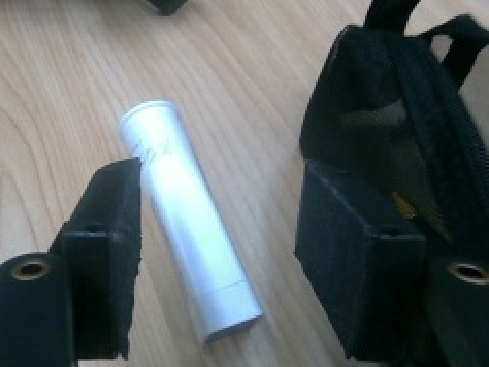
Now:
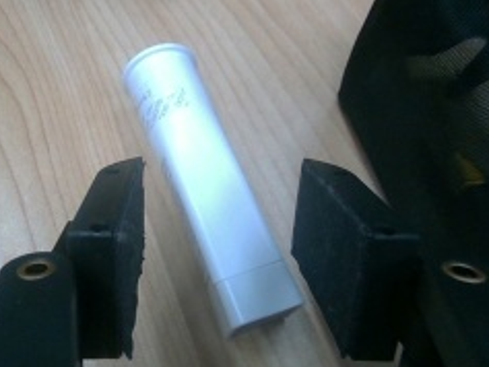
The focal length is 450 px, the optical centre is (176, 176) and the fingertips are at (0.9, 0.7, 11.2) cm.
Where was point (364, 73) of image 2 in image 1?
[320, 121]
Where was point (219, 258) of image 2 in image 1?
[196, 278]
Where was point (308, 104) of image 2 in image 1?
[275, 148]
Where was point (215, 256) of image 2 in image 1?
[193, 277]
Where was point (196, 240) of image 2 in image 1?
[177, 263]
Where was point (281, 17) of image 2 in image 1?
[254, 71]
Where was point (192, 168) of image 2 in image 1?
[175, 204]
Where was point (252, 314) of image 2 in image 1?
[223, 324]
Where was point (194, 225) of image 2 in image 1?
[176, 251]
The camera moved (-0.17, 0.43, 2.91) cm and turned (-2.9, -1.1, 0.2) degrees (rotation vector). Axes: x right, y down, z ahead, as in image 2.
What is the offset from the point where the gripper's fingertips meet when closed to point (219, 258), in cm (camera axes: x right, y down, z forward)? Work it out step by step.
Match in image 1: (196, 278)
Lens distortion: small
Without the rotation = (196, 278) rotated by (2.9, 1.1, -0.2) degrees = (205, 254)
Disparity in x = 205 - 219 = -14 px
Pixels from centre = 205 - 176 = 29 px
Depth = (focal length × move right - pixels from centre × move ahead) / disparity = (450 × (-0.17) - 29 × 2.91) / (-14) = (-76.5 - 84.39) / (-14) = -160.89 / (-14) = 11.5 cm
Right of the camera = (x - centre x) × depth / focal length = (219 - 176) × 11.5 / 450 = 1.1 cm
Down from the camera = (y - centre y) × depth / focal length = (258 - 176) × 11.5 / 450 = 2.1 cm
Offset = (right, down, depth) - fingertips = (1.1, 2.1, 11.5) - (0.9, 0.7, 11.2) = (0.2, 1.4, 0.3) cm
Between the fingers? maybe
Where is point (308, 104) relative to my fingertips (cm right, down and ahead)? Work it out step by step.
Match in image 1: (275, 148)
Lens distortion: small
Without the rotation = (275, 148) rotated by (2.9, 1.1, -0.2) degrees = (284, 125)
Disparity in x = 284 - 308 = -24 px
Pixels from centre = 284 - 176 = 108 px
Depth = (focal length × move right - pixels from centre × move ahead) / disparity = (450 × (-0.17) - 108 × 2.91) / (-24) = (-76.5 - 314.28) / (-24) = -390.78 / (-24) = 16.3 cm
Right of the camera = (x - centre x) × depth / focal length = (308 - 176) × 16.3 / 450 = 4.8 cm
Down from the camera = (y - centre y) × depth / focal length = (104 - 176) × 16.3 / 450 = -2.6 cm
Offset = (right, down, depth) - fingertips = (4.8, -2.6, 16.3) - (0.9, 0.7, 11.2) = (3.9, -3.3, 5.1) cm
Between the fingers? no
